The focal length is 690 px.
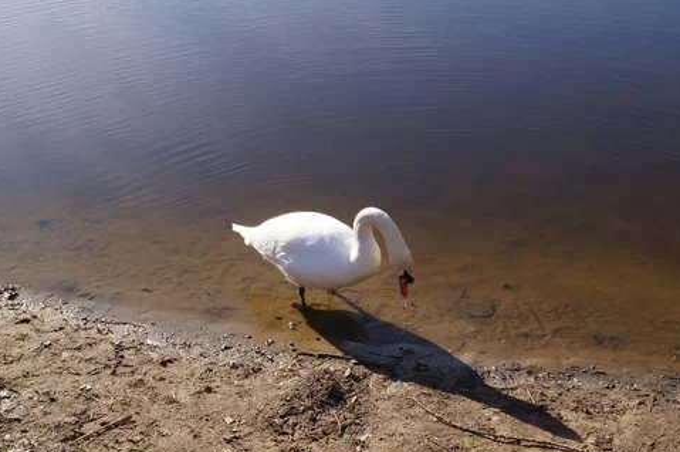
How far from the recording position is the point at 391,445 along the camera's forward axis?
4723 millimetres

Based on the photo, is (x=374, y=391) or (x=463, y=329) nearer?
(x=374, y=391)

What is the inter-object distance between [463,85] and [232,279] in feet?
19.6

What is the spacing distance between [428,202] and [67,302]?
452 cm

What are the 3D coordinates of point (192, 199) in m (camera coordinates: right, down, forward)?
(-1.98, -0.35, 9.28)

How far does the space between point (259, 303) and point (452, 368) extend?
2293mm

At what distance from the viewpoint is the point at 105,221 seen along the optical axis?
29.0 ft

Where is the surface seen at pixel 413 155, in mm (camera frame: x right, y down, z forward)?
(1082, -1030, 10104)

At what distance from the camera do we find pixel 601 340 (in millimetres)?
6434

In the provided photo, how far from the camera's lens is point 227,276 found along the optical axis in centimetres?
769

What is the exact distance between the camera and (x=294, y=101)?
457 inches

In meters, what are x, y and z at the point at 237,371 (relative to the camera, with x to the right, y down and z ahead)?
(-0.86, 1.23, 5.85)

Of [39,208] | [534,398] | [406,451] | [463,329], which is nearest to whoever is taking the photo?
[406,451]

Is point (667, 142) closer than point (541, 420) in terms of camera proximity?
No

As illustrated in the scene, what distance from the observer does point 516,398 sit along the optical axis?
5.49 m

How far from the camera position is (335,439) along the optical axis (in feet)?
15.9

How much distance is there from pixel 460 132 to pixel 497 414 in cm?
611

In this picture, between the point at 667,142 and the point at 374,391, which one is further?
the point at 667,142

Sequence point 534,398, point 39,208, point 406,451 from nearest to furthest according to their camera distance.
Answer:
point 406,451 < point 534,398 < point 39,208

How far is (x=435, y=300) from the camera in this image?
7106 mm

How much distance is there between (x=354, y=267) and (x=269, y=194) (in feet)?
10.9

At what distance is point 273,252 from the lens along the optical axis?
276 inches

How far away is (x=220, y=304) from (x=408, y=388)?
2482 millimetres
